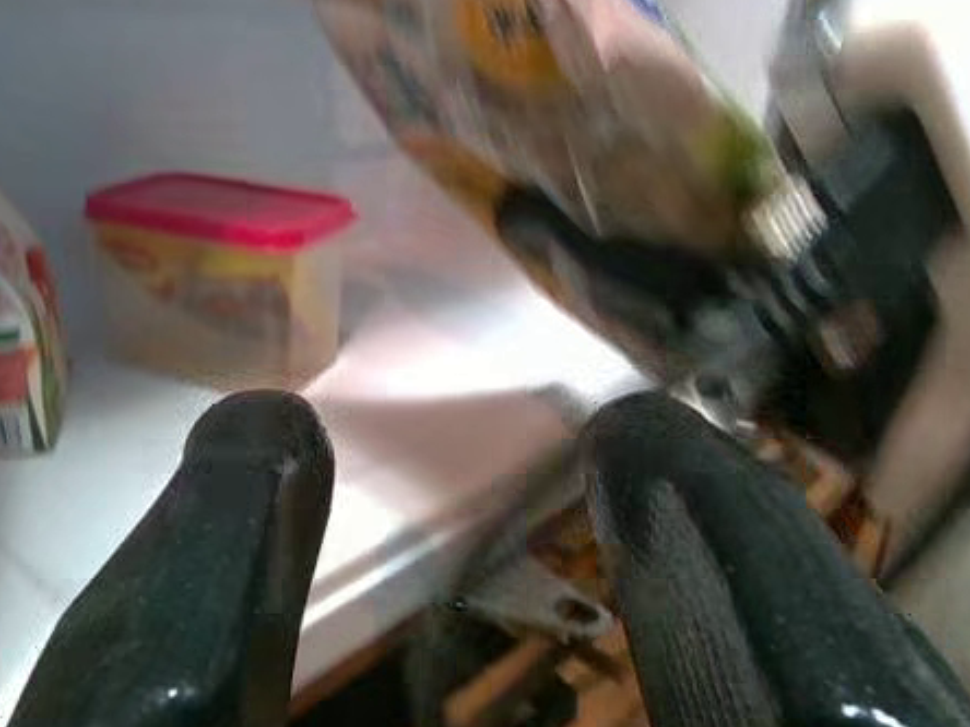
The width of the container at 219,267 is 9 centimeters.
